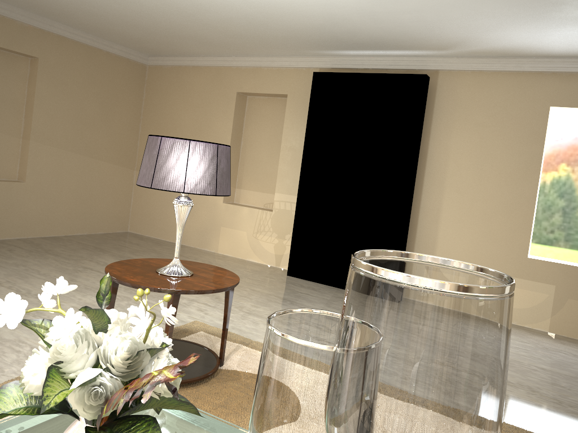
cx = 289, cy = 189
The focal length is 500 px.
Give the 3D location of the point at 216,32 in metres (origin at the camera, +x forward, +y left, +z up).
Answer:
(4.95, 0.72, 1.56)

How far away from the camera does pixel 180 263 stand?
8.40ft

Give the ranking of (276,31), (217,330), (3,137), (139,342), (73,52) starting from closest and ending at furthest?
(139,342), (217,330), (276,31), (3,137), (73,52)

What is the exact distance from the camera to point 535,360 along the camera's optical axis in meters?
3.51

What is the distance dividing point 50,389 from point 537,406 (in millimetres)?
2647

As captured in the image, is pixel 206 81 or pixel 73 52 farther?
pixel 206 81

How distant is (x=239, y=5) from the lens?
4029 millimetres

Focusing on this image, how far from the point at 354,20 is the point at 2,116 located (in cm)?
374

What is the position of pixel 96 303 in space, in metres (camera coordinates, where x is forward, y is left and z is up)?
(3.52, 1.36, -0.80)

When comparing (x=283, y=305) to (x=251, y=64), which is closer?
(x=283, y=305)

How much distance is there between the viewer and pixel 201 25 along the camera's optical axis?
4.75 meters

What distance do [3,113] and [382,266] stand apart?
5443 mm

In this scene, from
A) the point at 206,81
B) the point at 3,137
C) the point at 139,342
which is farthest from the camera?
the point at 206,81

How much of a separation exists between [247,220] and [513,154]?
9.55 ft

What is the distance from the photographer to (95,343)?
1.11 meters

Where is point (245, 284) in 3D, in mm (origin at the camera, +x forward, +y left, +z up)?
(4630, 400, -878)

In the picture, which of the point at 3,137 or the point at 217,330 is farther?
the point at 3,137

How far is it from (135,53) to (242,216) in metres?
2.56

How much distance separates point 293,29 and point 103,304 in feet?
12.4

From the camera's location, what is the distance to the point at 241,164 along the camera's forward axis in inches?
243

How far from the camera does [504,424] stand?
7.97ft

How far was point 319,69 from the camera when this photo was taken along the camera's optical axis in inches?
214

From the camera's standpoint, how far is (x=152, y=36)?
5.50 metres
